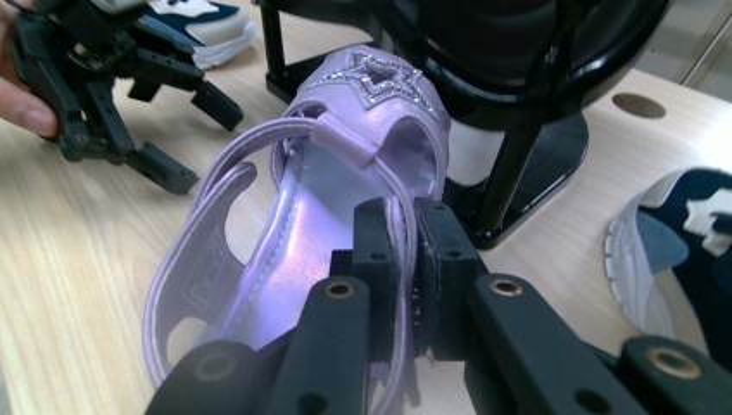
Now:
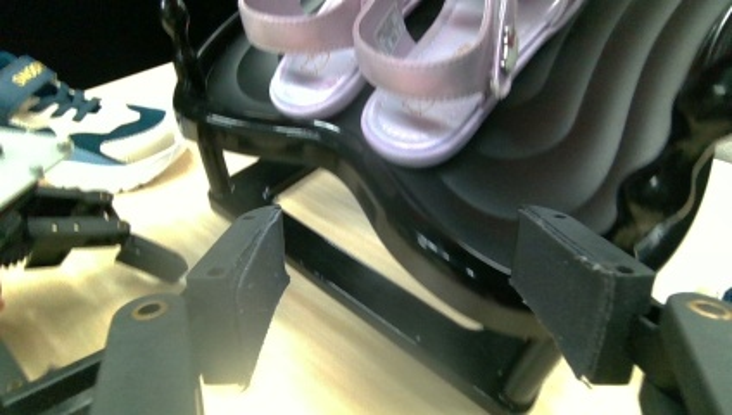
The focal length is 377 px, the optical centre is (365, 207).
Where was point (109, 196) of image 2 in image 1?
[191, 50]
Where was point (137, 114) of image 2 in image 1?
[216, 8]
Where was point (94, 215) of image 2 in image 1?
[181, 61]
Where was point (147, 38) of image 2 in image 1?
out of view
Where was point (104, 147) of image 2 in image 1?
[189, 28]
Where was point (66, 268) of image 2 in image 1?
[153, 112]
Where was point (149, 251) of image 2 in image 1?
[217, 96]
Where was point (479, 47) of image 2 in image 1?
out of view
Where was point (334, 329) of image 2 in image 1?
hidden
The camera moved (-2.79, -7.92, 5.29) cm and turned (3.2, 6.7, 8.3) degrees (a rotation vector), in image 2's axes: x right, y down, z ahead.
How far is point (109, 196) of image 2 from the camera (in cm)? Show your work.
In image 1: (191, 50)
Lens distortion: small
Corrected for the turn = (191, 50) rotated by (-3.2, -6.7, -8.3) degrees = (118, 96)
Disparity in y = 96 - 196 = -100 px
Pixels from centre = 96 - 207 = -111 px
Depth = (focal length * move down - pixels from centre * move ahead) / disparity = (377 * (-7.92) - (-111) * 5.29) / (-100) = (-2985.84 - (-587.19)) / (-100) = -2398.65 / (-100) = 24.0 cm
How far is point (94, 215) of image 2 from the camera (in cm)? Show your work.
In image 1: (181, 61)
Lens distortion: small
Corrected for the turn = (181, 61) rotated by (-3.2, -6.7, -8.3) degrees = (108, 108)
Disparity in y = 108 - 215 = -107 px
Pixels from centre = 108 - 207 = -99 px
Depth = (focal length * move down - pixels from centre * move ahead) / disparity = (377 * (-7.92) - (-99) * 5.29) / (-107) = (-2985.84 - (-523.71)) / (-107) = -2462.13 / (-107) = 23.0 cm
